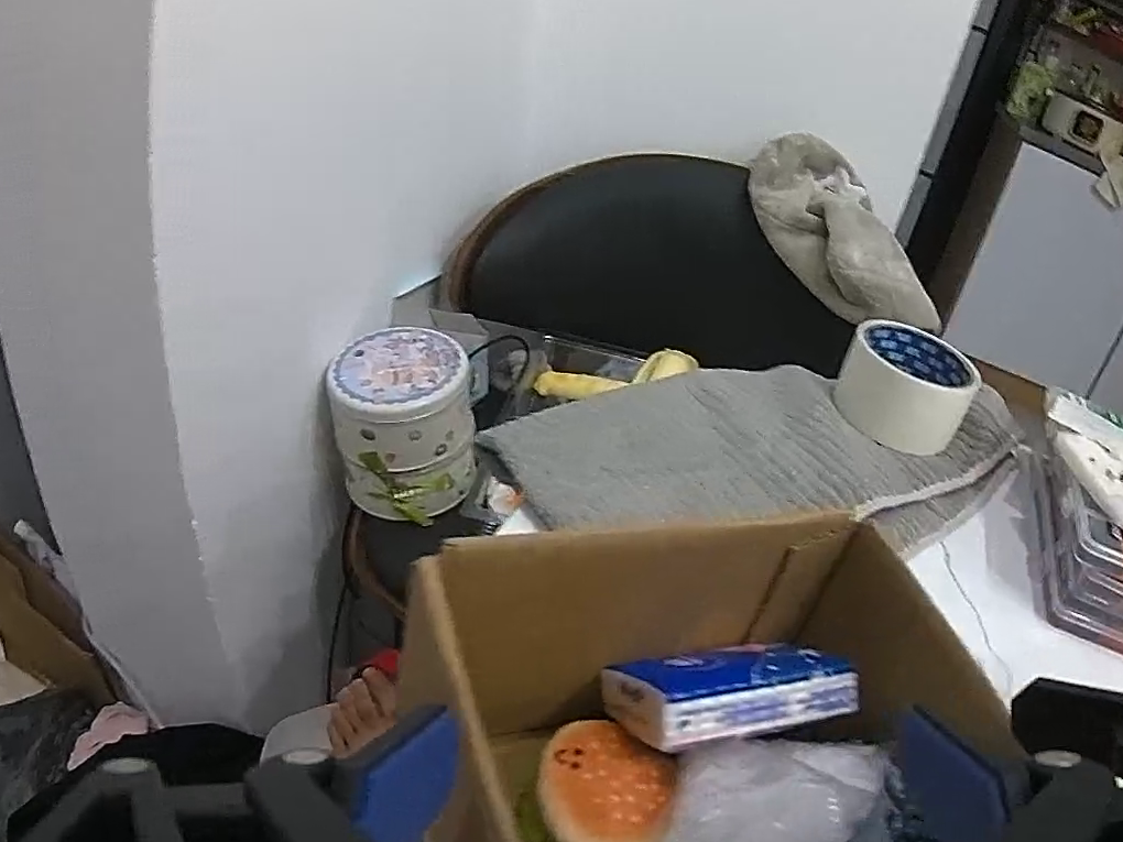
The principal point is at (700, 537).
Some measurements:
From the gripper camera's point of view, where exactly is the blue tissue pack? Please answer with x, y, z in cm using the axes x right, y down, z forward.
(1.5, 5.4, 24.6)
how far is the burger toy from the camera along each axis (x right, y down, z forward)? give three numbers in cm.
(-2.3, 8.4, 23.4)
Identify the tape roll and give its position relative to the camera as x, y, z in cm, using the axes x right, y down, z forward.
(13.5, -8.0, 47.3)
